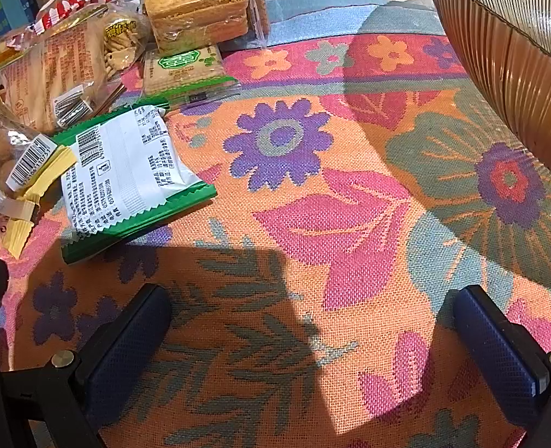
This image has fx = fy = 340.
Prompt: From where the camera stands, is the point at column 347, row 184 or the point at column 189, row 372 closer?
Response: the point at column 189, row 372

Prompt: For the log: distance between the point at column 247, row 434 and the point at column 430, row 223? Answer in inches.
Response: 4.0 inches

Prompt: Could you check which is nearer to the camera, the point at column 414, row 83 or the point at column 430, row 223?
Response: the point at column 430, row 223

Prompt: the camera and the point at column 247, row 434 more than 2 inches apart?
Response: yep

Prompt: How far is the point at column 384, row 414 from where the picture was taken? Answer in inches.
Response: 3.5 inches

Prompt: What's the distance between the point at column 189, row 372 and the point at column 414, row 83? Answer in inches.
Response: 6.9 inches

Prompt: what's the real distance the point at column 384, row 414 to the point at column 347, row 184
Answer in inches.
Response: 3.5 inches

Prompt: How much distance separates the camera from the point at column 122, row 318? Answer in inches.
Response: 3.5 inches

